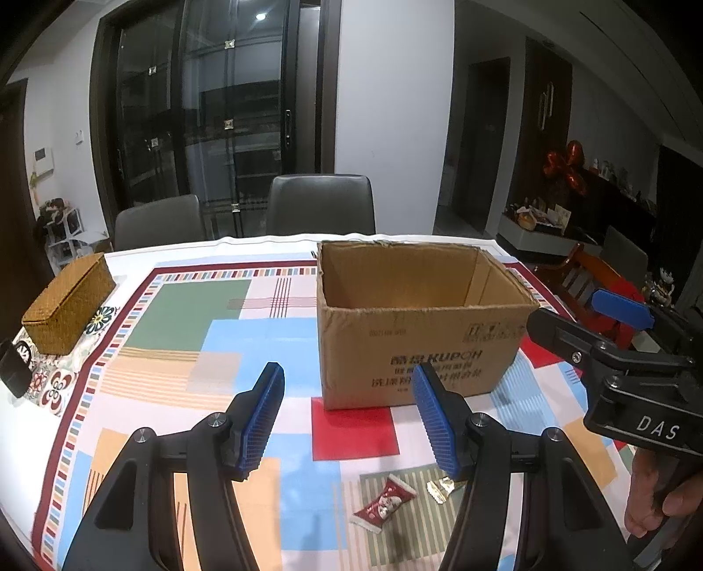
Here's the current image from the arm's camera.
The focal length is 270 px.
Give the depth of the gold-wrapped candy at [441, 487] relative to the camera.
(1) 22.1 centimetres
(2) 10.7 centimetres
(1)
please estimate depth for the red-wrapped candy at [383, 503]
(1) 20.0 centimetres
(2) 9.9 centimetres
(3) 14.1 centimetres
(4) 28.3 centimetres
(1)
Please tell me whether the patterned tablecloth at [184, 325] or the cardboard box at [422, 334] is farther from the camera.
(1) the cardboard box
(2) the patterned tablecloth
(2)
